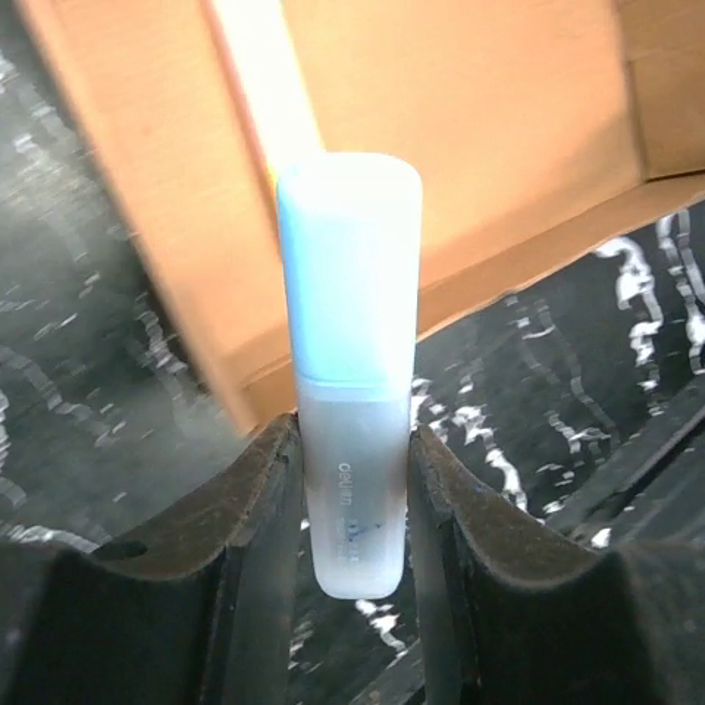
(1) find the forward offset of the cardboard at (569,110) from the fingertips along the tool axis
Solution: about 206 mm
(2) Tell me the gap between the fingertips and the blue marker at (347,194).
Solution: about 66 mm
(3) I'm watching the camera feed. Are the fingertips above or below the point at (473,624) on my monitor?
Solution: above
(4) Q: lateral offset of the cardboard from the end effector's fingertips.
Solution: right by 101 mm
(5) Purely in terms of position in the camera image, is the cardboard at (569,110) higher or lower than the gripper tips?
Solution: higher
